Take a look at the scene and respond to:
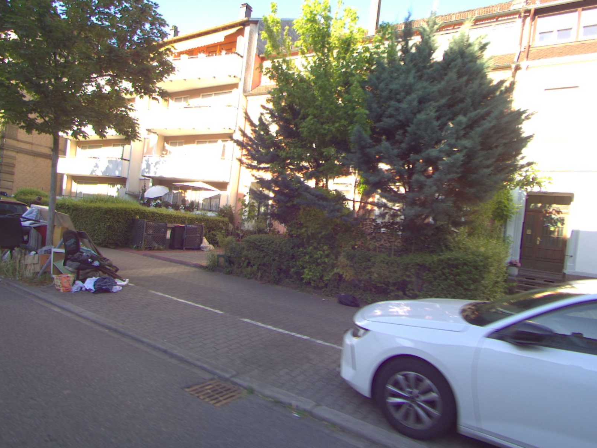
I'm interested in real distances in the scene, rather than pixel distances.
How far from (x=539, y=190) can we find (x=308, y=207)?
9300 millimetres

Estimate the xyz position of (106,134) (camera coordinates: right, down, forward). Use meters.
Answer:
(-4.46, -1.99, 8.59)

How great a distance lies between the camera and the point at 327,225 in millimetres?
9094

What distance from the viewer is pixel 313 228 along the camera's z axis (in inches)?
352

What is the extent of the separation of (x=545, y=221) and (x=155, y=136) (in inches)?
845

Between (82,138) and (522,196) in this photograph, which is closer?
(82,138)

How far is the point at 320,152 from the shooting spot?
881 centimetres

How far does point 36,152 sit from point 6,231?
30367mm

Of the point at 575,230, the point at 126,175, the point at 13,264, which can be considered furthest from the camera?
the point at 126,175

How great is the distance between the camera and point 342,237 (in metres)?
8.92

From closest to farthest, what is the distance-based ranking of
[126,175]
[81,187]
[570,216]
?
[570,216]
[126,175]
[81,187]

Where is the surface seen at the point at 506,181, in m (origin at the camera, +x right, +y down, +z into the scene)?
(4.34, -0.85, 7.81)

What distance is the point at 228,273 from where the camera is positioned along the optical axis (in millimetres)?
10632

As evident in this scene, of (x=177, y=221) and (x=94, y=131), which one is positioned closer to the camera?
(x=94, y=131)

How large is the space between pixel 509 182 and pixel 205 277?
757 centimetres

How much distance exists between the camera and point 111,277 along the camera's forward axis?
7373 millimetres

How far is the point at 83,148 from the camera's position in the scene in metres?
29.3

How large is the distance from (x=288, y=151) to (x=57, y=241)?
5502mm

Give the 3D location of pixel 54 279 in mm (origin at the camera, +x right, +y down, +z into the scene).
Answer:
(-4634, 1010, 6947)

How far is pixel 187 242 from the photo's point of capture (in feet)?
52.6

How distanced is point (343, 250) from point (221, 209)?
1126 cm

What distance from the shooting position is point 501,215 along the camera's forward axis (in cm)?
1322

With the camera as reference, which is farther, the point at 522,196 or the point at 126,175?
the point at 126,175
